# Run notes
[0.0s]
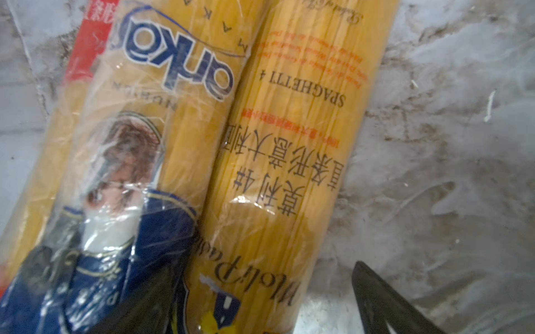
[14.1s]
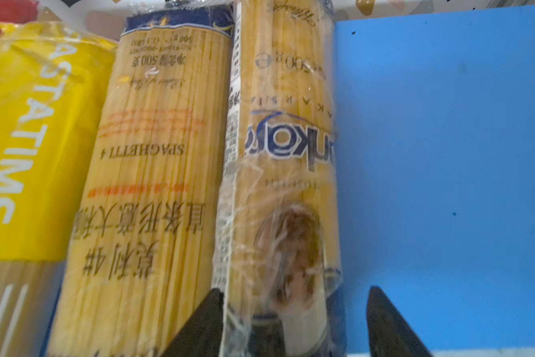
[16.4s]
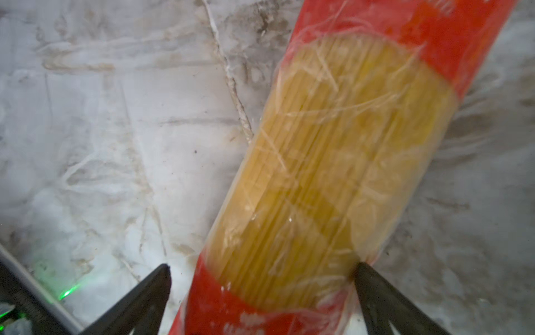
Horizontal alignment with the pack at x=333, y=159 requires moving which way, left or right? right
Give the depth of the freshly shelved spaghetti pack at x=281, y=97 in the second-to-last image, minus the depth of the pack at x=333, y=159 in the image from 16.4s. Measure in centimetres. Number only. 6.8
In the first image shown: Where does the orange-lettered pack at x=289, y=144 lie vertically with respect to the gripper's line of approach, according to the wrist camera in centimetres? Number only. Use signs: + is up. 5.5
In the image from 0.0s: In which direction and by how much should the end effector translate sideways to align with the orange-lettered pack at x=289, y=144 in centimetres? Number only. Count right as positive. 1.4
